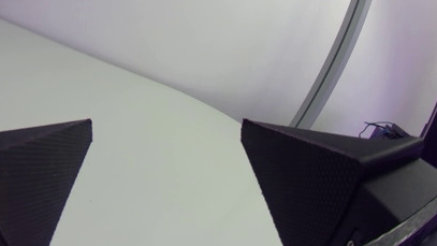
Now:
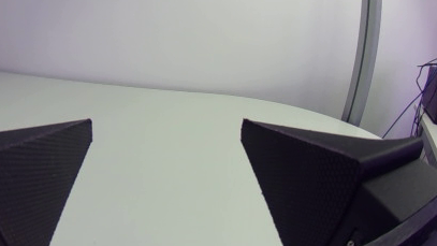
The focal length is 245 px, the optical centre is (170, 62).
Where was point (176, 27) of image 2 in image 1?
[153, 8]
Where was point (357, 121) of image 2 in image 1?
hidden
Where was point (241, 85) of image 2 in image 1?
[198, 78]
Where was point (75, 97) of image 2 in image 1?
[41, 51]
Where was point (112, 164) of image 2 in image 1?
hidden
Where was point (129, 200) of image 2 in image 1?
hidden
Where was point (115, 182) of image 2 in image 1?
hidden
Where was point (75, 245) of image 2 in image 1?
hidden
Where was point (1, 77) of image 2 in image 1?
out of view
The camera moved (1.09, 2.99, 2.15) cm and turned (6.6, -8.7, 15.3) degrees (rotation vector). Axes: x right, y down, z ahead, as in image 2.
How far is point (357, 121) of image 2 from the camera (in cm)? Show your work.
In image 1: hidden, so can't triangulate
Depth by eye ≈ 54.5 cm
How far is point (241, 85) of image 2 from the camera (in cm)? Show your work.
In image 1: (198, 78)
Lens distortion: small
Corrected for the turn = (198, 78) rotated by (-6.6, 8.7, -15.3) degrees = (244, 94)
Disparity in y = 94 - 85 = 9 px, too small to triangulate
Depth by eye ≈ 79.6 cm
